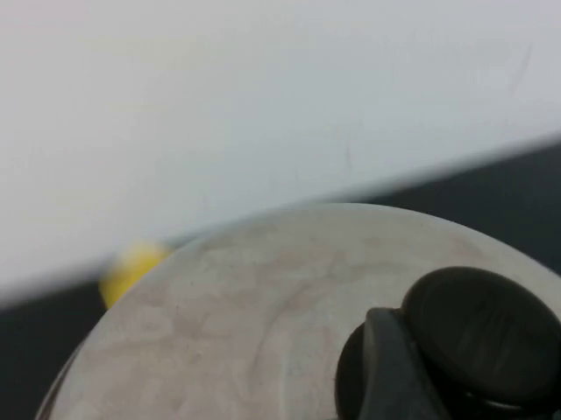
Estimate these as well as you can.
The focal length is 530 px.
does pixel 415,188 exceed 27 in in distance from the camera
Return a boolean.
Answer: false
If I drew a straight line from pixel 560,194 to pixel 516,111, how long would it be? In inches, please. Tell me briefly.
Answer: A straight line from pixel 560,194 to pixel 516,111 would be 2.7 in long.
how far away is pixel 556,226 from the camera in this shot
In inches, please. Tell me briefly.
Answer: The camera is separated from pixel 556,226 by 14.5 in.
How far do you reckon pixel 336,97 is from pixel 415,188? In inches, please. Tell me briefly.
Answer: Pixel 336,97 and pixel 415,188 sit about 4.2 in from each other.
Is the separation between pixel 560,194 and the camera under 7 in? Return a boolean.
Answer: false
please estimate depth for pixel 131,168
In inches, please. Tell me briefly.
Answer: The z-distance from the camera to pixel 131,168 is 12.2 in.
